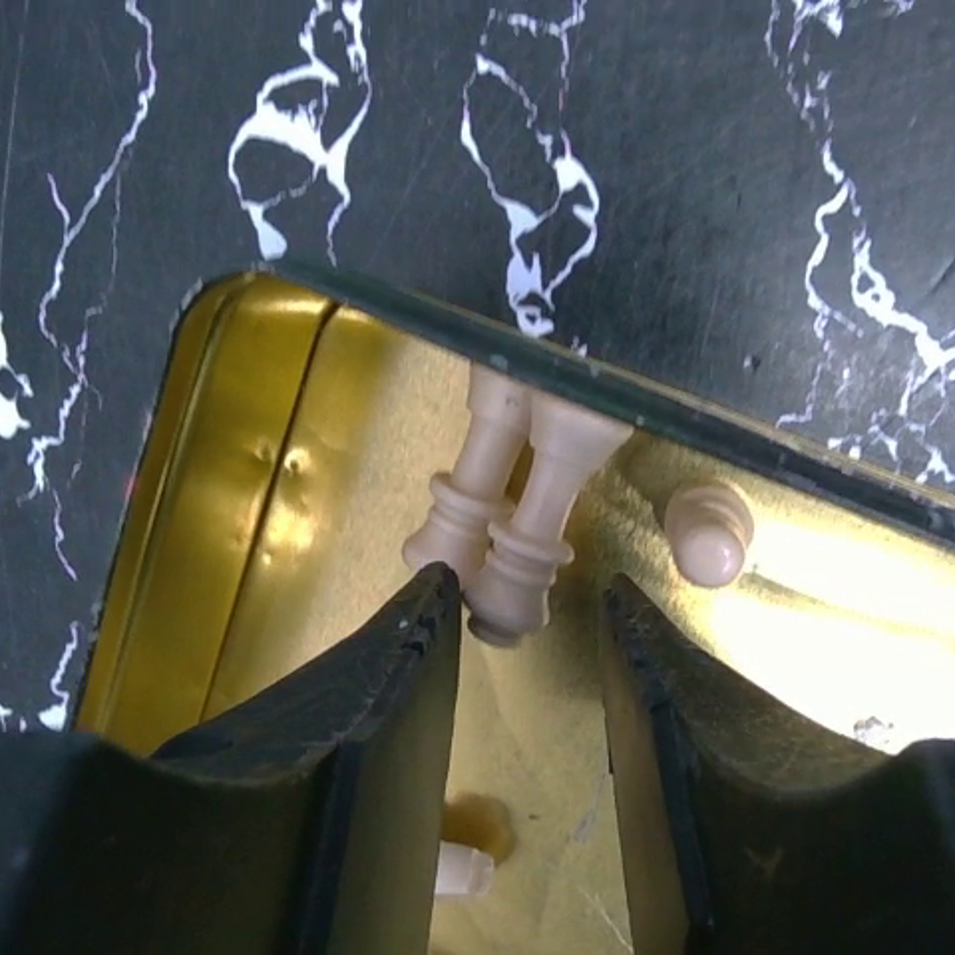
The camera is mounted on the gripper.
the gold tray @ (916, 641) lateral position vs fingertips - right: 7.1 centimetres
